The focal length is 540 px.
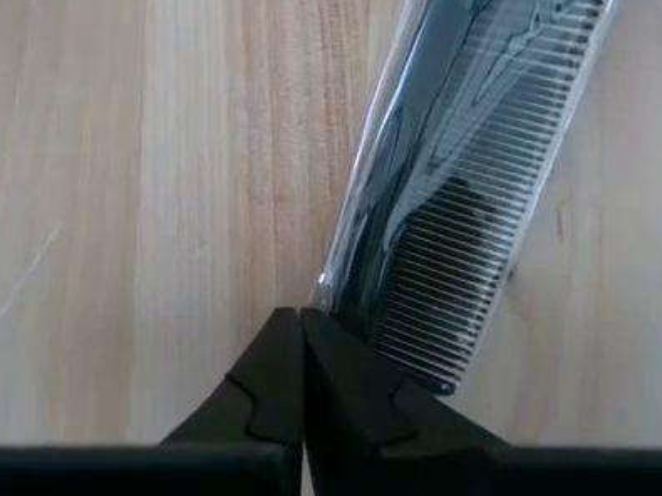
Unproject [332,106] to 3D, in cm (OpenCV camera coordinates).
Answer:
(0.0, -2.7, 10.5)

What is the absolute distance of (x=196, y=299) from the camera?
0.104m

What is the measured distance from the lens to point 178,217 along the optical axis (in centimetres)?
10.3

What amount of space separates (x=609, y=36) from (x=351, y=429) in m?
0.086

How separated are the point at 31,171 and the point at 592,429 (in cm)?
11.8

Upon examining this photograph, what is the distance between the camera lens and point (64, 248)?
10.2cm

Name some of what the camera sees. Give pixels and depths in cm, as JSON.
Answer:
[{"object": "wrapped comb", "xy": [480, 161], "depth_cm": 10.2}]

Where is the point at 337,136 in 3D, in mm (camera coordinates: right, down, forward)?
(1, -21, 105)

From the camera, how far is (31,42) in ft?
0.331

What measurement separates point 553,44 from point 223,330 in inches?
3.12

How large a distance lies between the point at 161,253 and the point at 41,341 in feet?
0.099

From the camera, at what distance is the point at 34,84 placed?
101 mm

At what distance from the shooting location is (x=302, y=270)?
0.105 meters

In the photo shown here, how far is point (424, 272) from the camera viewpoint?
0.336ft

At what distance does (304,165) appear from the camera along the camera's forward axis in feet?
0.344
